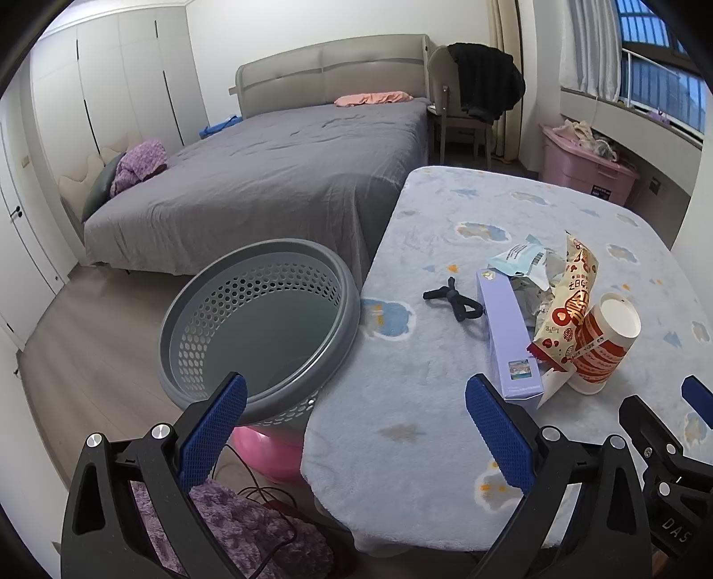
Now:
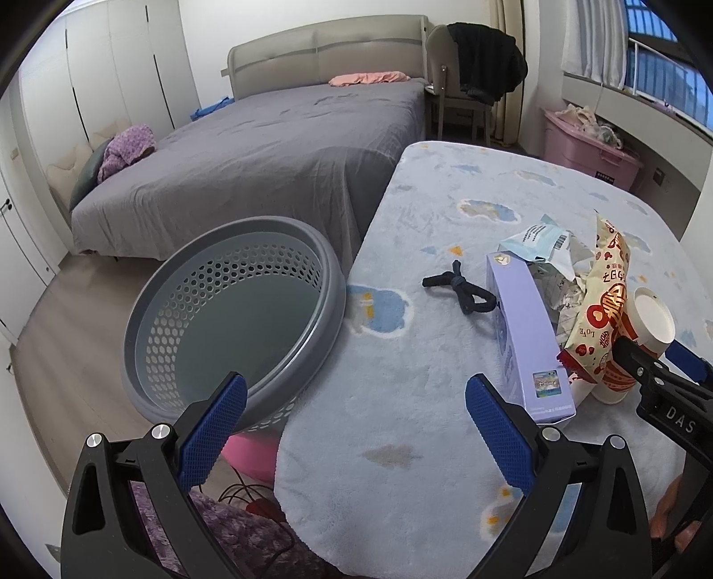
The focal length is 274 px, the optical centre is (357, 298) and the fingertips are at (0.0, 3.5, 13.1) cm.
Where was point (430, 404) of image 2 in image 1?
[432, 391]
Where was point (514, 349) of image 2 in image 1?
[494, 345]
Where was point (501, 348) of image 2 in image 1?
[487, 347]
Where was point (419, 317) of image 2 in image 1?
[421, 323]
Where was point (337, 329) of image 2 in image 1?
[353, 334]
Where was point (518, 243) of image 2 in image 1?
[502, 261]
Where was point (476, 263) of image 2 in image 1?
[471, 278]
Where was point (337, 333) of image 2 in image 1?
[353, 337]
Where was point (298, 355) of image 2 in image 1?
[322, 355]
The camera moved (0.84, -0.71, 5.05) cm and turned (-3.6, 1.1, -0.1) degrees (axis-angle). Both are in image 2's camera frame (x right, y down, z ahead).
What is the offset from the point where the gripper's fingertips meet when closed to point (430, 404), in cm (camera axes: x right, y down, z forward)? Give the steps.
In image 1: (432, 391)
Lens distortion: small
With the camera's turn undone = (432, 391) rotated by (3.6, -1.1, 0.1) degrees = (425, 372)
Shift in y = 372 - 404 = -32 px
Pixels from centre = 372 - 298 = 74 px
Depth = (focal length * move down - pixels from centre * move ahead) / shift = (274 * (-0.71) - 74 * 5.05) / (-32) = (-194.54 - 373.7) / (-32) = -568.24 / (-32) = 17.8 cm
Right of the camera: about 5.1 cm
Down from the camera: about 7.5 cm
Offset = (right, down, depth) - fingertips = (5.1, 7.5, 17.8) - (0.0, 3.5, 13.1) = (5.1, 4.0, 4.7) cm
Between the fingers? no
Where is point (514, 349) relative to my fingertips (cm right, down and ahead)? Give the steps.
In image 1: (494, 345)
Lens distortion: too large to triangulate
Estimated depth: about 14.6 cm
Right of the camera: about 9.6 cm
Down from the camera: about 3.2 cm
Offset = (right, down, depth) - fingertips = (9.6, 3.2, 14.6) - (0.0, 3.5, 13.1) = (9.6, -0.3, 1.5) cm
Between the fingers? no
